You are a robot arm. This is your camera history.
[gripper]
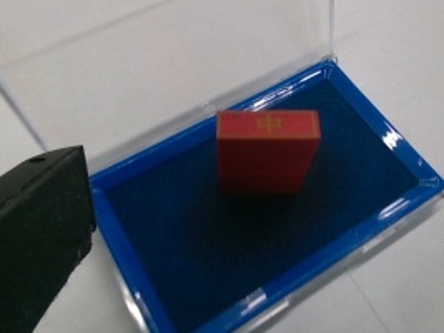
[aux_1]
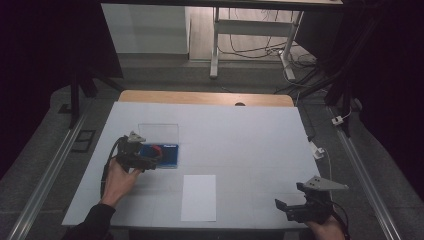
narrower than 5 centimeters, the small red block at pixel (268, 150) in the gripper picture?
Yes
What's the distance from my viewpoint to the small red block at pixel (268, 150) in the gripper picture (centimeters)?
I'd say 12.3 centimeters.
